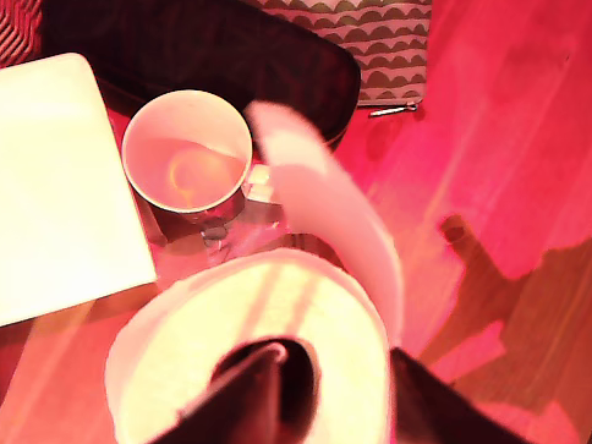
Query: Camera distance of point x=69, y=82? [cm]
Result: Depth: 34.9 centimeters.
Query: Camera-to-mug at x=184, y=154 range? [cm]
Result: About 39.8 centimeters from the camera.
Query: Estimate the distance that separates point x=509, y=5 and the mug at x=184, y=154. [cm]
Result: That's roughly 29.9 centimeters.
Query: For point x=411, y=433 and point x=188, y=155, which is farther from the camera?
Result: Point x=188, y=155.
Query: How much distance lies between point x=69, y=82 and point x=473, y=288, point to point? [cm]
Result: It comes to 31.3 centimeters.
